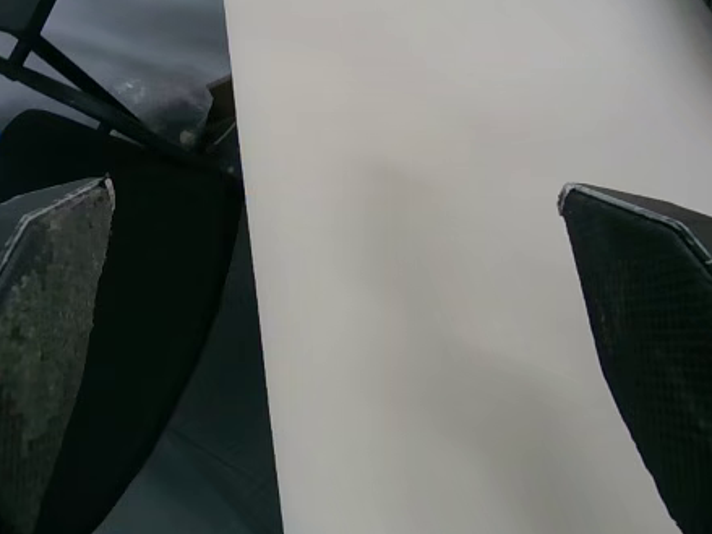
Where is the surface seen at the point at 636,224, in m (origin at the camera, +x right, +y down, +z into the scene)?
(0.035, -0.005, 0.081)

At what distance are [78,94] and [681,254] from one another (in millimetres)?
807

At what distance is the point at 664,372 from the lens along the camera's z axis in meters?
0.075

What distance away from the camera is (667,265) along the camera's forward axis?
0.243 ft

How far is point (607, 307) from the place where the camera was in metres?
0.089

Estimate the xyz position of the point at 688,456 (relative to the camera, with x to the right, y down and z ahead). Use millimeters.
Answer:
(36, 21, 72)

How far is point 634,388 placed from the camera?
82 millimetres

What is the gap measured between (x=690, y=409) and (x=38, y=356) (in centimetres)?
7.1

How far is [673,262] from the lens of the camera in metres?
0.073

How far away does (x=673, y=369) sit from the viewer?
0.074 meters

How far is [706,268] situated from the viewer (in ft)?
0.225

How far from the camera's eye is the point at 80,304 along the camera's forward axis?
82 millimetres

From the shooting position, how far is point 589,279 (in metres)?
0.096

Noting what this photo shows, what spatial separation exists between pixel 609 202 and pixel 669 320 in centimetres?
2.1

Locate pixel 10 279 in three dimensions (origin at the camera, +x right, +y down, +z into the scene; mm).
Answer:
(-35, 1, 63)
